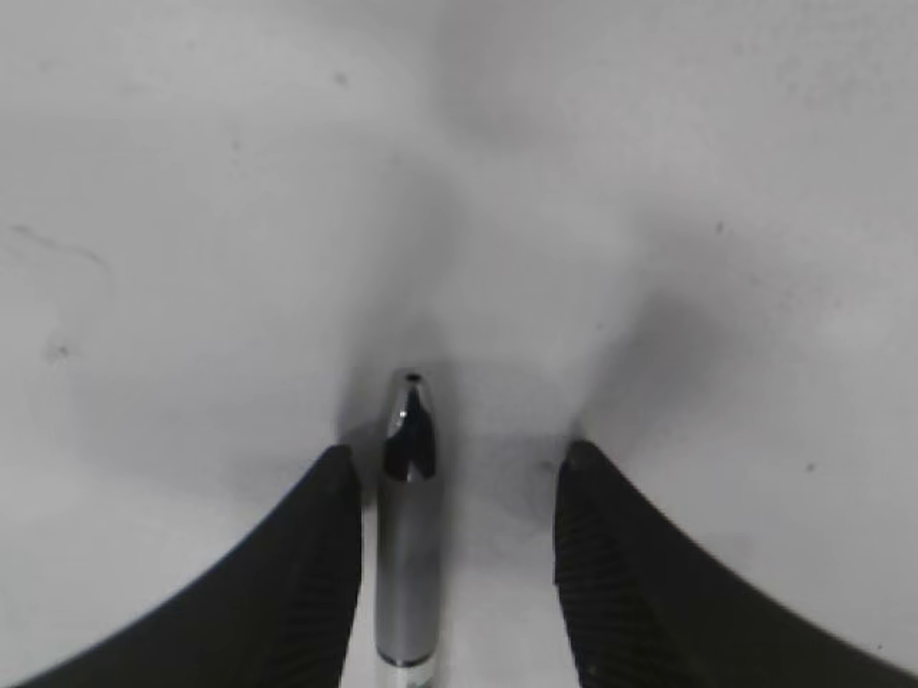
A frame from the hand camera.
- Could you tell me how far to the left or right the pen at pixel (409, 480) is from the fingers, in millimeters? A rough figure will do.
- About 7 mm left.
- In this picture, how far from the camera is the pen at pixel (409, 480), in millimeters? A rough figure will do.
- Close to 113 mm.
